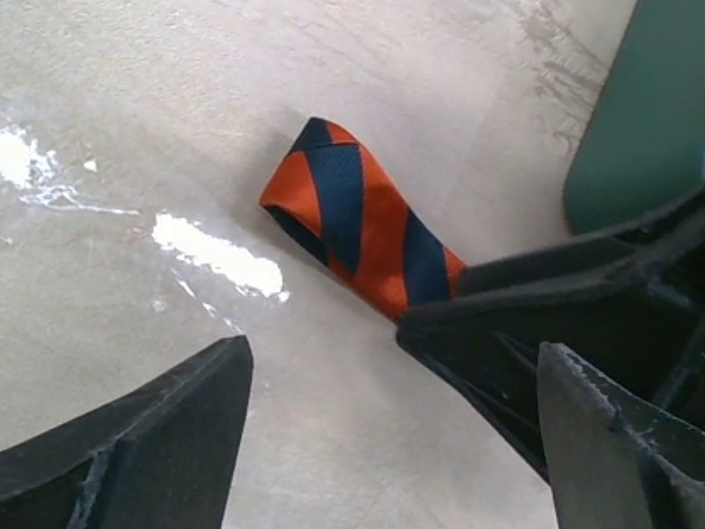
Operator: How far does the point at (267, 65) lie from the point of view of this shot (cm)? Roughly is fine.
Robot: 24 centimeters
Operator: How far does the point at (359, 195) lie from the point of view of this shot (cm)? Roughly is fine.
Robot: 22 centimeters
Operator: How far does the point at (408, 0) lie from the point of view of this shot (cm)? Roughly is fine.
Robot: 27 centimeters
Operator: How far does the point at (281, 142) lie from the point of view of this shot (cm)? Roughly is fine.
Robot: 24 centimeters
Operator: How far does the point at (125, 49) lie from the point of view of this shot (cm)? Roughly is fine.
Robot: 22 centimeters
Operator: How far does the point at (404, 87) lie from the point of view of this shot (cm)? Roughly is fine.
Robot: 27 centimeters
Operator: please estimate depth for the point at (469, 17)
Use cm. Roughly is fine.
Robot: 28 centimeters
